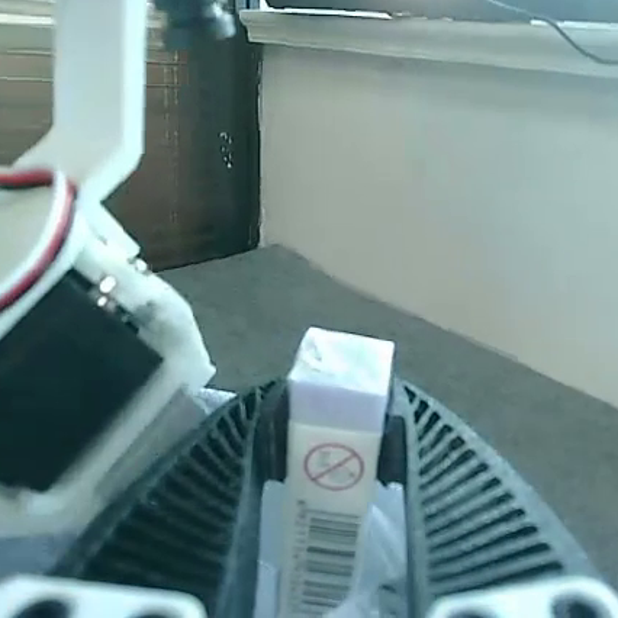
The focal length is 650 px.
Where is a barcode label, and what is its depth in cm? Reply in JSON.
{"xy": [331, 538], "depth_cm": 13.0}
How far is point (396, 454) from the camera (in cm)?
11.6
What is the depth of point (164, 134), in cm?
75.0
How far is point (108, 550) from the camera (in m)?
0.082
